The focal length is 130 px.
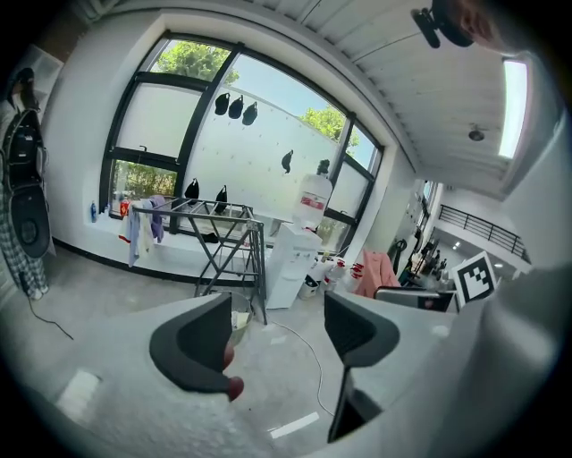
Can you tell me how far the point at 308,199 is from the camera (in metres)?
1.04

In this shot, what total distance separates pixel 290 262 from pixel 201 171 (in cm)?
122.5

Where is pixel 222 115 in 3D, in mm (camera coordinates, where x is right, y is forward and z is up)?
(-590, 1047, 1115)

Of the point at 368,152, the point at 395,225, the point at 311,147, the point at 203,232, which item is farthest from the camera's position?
the point at 368,152

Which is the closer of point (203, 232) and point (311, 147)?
point (203, 232)

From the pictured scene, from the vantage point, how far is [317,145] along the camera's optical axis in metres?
1.55

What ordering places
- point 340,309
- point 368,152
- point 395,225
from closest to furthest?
point 340,309 < point 395,225 < point 368,152

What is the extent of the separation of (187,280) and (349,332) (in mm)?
1503

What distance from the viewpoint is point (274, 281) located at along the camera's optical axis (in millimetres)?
1151

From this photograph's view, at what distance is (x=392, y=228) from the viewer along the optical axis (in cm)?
174.1

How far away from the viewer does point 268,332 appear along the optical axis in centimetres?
97.3

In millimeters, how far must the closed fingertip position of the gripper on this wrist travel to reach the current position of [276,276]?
1090

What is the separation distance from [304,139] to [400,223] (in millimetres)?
1814

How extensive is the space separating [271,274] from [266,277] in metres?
0.11

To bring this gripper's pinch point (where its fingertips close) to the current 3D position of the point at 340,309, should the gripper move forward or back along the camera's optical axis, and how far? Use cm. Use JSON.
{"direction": "back", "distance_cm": 4.2}

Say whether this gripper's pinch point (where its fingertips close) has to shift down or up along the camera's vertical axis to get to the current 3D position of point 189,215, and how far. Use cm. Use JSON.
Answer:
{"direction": "up", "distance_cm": 11.7}

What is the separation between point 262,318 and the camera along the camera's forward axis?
109.0cm

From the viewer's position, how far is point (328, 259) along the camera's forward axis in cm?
198.1

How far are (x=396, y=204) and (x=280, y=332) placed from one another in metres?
2.32

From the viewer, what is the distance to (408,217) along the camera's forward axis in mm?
1732

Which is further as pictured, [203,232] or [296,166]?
[296,166]

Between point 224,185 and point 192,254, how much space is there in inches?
29.56

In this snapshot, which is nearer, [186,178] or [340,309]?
[340,309]

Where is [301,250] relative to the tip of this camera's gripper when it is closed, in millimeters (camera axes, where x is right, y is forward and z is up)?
(147, 982, -133)

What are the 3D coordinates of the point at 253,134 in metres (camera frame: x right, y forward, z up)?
(-0.306, 1.233, 0.979)

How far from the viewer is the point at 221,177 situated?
127.2 cm

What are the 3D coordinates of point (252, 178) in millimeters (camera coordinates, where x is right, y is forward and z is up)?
(-328, 1404, 542)
